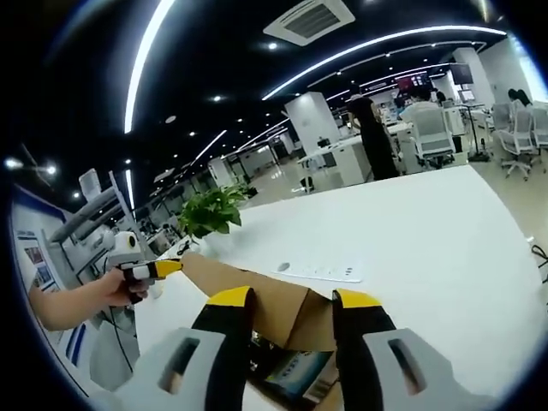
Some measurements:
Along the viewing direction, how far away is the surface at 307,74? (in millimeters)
3667 mm.

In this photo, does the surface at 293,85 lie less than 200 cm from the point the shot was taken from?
Nope.

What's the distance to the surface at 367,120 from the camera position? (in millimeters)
Looks like 2105 mm.

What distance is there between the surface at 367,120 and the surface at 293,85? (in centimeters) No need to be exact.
Roughly 300 cm in a straight line.

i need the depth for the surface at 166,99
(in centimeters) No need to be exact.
Approximately 215 cm.

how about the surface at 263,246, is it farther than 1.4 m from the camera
Nope.

